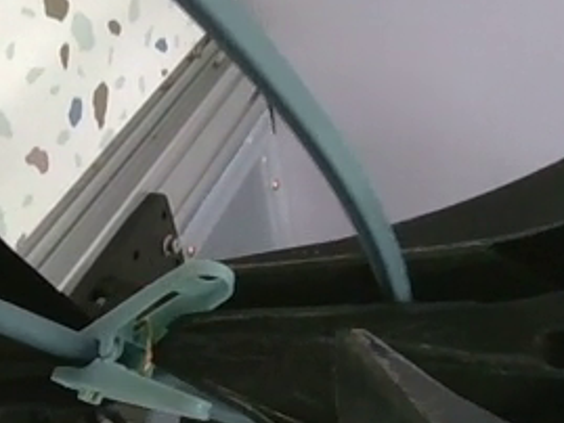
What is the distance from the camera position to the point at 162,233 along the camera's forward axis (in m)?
0.520

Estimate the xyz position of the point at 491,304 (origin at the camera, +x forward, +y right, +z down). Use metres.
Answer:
(0.174, 0.043, 0.019)

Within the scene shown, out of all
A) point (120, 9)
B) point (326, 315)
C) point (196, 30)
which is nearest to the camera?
point (326, 315)

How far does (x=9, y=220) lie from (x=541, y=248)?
28.1 cm

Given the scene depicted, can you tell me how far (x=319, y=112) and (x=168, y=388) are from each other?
0.075 meters

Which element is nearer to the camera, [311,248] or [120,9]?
[311,248]

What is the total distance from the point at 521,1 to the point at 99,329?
479 mm

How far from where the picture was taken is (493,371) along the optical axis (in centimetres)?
16.6

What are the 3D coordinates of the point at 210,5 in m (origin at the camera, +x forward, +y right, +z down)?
(0.118, -0.010, -0.030)

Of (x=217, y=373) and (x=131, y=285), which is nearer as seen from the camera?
(x=217, y=373)

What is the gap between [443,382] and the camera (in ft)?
0.559

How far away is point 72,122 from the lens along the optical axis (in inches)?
17.14

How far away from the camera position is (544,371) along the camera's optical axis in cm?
16.4

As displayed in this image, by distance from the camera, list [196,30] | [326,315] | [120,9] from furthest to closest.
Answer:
[196,30] → [120,9] → [326,315]

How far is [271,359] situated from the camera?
0.568 feet

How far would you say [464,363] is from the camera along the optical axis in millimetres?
166

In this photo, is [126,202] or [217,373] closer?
[217,373]

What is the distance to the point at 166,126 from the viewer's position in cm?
53.9

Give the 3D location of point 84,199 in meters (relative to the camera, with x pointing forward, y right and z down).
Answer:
(0.454, -0.112, -0.007)

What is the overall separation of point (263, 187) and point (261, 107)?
2.67 inches

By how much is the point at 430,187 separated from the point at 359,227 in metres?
0.548

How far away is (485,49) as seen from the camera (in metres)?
0.608

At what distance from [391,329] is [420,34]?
0.480 m
